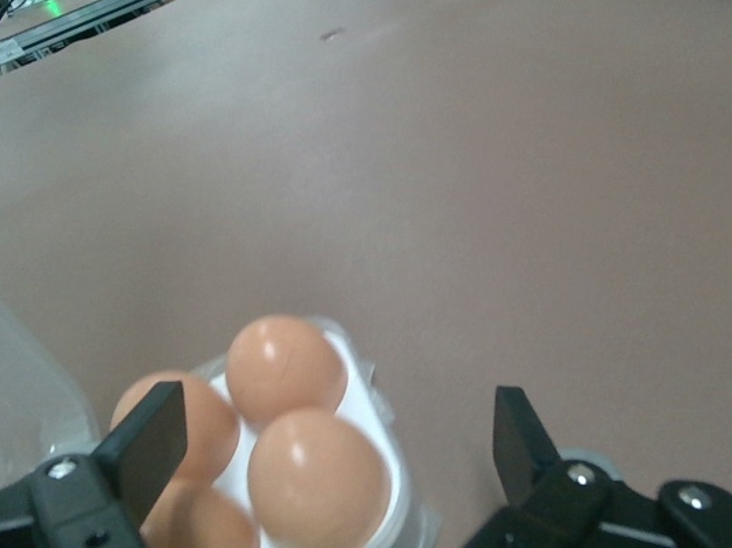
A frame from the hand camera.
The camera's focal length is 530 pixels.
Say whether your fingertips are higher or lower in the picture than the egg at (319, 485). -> higher
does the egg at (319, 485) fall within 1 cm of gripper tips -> nope
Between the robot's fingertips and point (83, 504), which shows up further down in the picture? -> point (83, 504)
